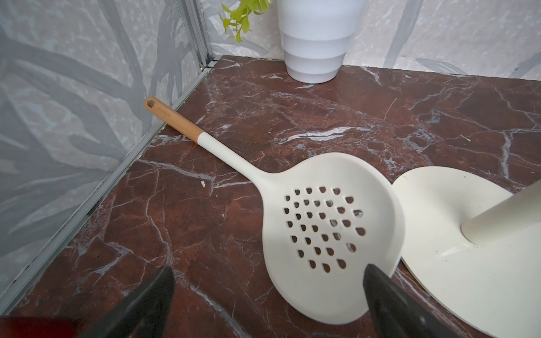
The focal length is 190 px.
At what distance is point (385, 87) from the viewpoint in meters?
0.308

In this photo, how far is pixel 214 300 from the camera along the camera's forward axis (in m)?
0.148

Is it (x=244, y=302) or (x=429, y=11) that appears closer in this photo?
(x=244, y=302)

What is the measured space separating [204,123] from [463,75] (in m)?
0.432

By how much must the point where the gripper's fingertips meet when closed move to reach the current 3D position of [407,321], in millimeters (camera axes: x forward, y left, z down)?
(-29, -48, 0)

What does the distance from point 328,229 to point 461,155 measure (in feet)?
0.654

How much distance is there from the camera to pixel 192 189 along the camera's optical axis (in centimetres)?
20.8

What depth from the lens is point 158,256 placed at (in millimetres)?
168

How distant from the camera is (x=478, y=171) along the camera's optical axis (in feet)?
0.677

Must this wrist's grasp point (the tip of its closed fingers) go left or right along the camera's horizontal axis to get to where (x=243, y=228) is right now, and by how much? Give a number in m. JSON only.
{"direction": "left", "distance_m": 0.025}

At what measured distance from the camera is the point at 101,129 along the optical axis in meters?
0.268

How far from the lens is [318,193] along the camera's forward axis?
6.68 inches

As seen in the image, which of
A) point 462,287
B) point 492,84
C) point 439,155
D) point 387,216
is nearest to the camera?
point 387,216

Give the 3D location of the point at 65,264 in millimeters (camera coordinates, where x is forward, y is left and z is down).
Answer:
(167, 180, 79)

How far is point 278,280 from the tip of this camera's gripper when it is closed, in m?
0.058

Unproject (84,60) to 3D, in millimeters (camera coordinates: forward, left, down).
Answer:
(236, 231, -126)

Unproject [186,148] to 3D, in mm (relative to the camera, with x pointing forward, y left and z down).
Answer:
(244, 107, -24)

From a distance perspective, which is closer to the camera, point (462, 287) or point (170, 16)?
point (462, 287)

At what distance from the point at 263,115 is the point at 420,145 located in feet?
0.673

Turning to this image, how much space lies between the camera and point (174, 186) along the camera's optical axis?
211mm

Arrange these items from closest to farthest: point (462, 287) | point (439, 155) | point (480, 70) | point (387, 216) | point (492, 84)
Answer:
point (387, 216), point (462, 287), point (439, 155), point (492, 84), point (480, 70)

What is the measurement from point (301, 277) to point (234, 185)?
4.30 inches

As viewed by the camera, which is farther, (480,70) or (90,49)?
(480,70)

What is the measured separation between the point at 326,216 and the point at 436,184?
130mm

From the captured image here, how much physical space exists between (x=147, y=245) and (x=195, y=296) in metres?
0.065

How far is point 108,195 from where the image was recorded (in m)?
0.207

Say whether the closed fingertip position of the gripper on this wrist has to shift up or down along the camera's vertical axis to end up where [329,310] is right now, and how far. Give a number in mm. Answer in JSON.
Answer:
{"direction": "down", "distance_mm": 32}
